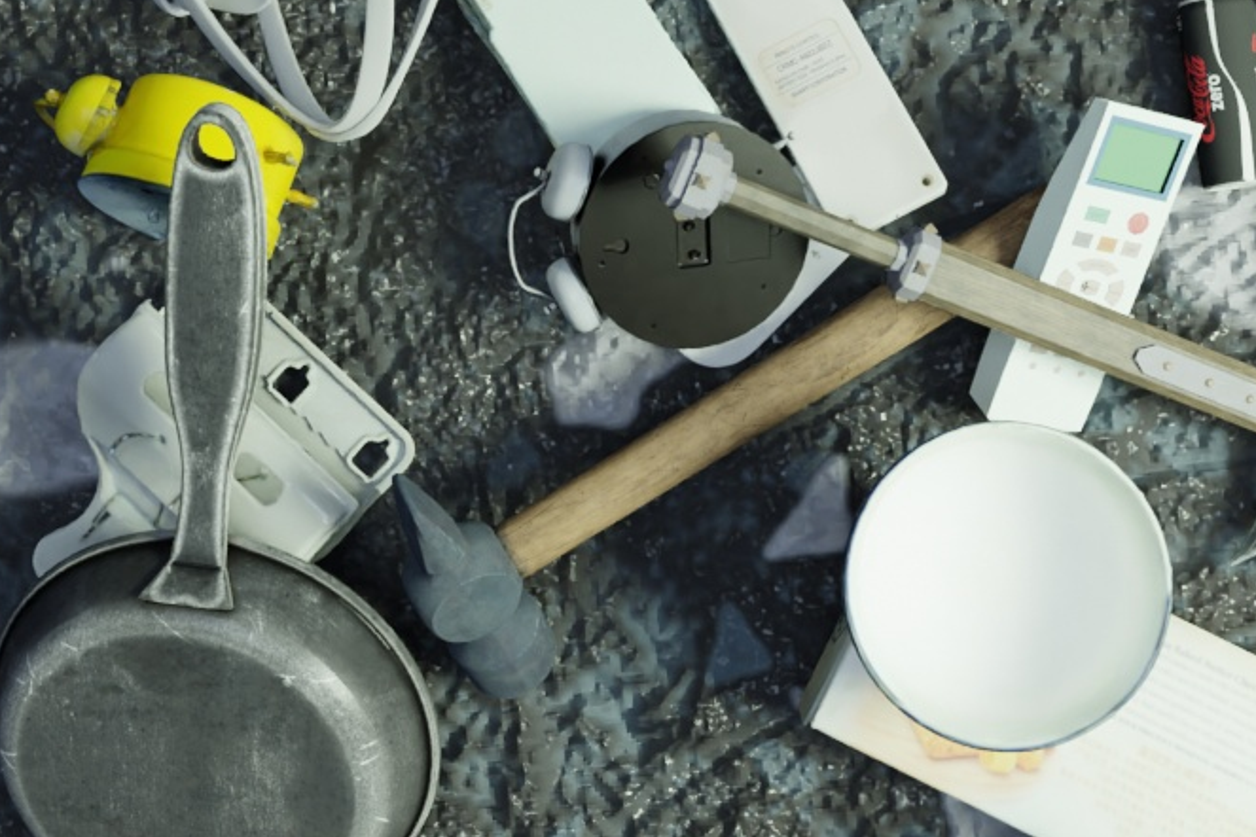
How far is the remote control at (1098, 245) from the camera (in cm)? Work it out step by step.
Edges: (1145, 108), (1016, 422)
Physical size parallel to the image plane ≈ 13.8 cm
Size in pixels = √((1145 − 1016)² + (422 − 108)²) = 339 px
Focal length ≈ 1740 px
Distance from the camera = focal length × physical size ÷ size in pixels = 1740 × 13.8 ÷ 339 = 70.8 cm
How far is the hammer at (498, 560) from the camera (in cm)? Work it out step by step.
Edges: (397, 503), (1036, 209)
Physical size parallel to the image plane ≈ 28.6 cm
Size in pixels = √((1036 − 397)² + (503 − 209)²) = 703 px
Distance from the camera = focal length × physical size ÷ size in pixels = 1740 × 28.6 ÷ 703 = 70.8 cm
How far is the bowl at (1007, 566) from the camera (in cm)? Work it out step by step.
Edges: (1007, 422), (1007, 751)
Physical size parallel to the image plane ≈ 12.3 cm
Size in pixels = 751 − 422 = 329 px
Distance from the camera = focal length × physical size ÷ size in pixels = 1740 × 12.3 ÷ 329 = 65.1 cm
